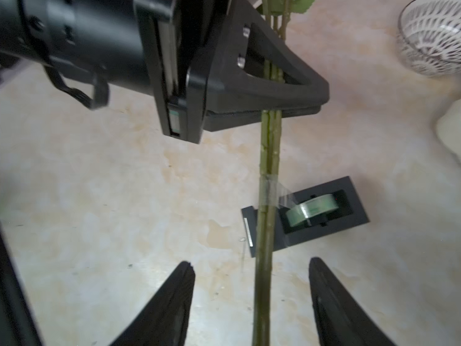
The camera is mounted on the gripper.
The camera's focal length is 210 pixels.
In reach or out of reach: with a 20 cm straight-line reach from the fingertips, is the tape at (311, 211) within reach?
Yes.
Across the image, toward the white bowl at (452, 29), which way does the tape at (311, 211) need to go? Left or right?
Right.
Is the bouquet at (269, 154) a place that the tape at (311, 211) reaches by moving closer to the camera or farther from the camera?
Closer.
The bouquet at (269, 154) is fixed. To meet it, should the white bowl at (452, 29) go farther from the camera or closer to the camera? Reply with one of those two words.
Closer.
